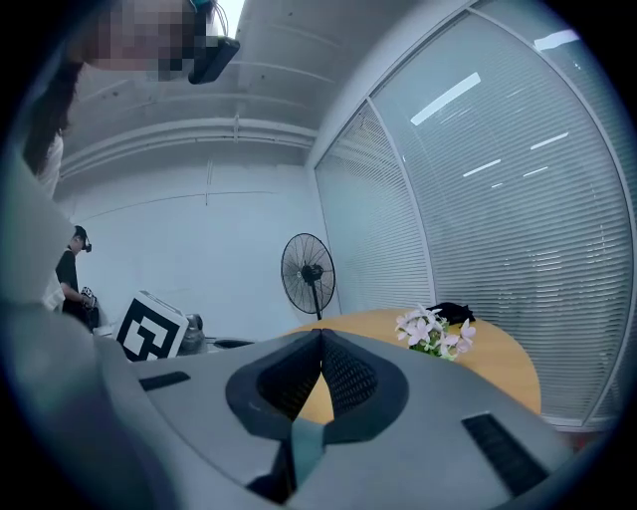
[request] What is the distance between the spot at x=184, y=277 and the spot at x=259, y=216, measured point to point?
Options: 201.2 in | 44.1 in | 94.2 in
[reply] 44.1 in
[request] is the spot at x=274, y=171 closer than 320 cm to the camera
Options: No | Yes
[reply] Yes
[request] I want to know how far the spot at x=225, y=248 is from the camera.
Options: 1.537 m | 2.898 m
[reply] 1.537 m
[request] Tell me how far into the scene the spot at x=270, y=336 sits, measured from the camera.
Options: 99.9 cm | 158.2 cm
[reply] 158.2 cm
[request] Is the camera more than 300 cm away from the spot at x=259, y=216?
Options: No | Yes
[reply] No
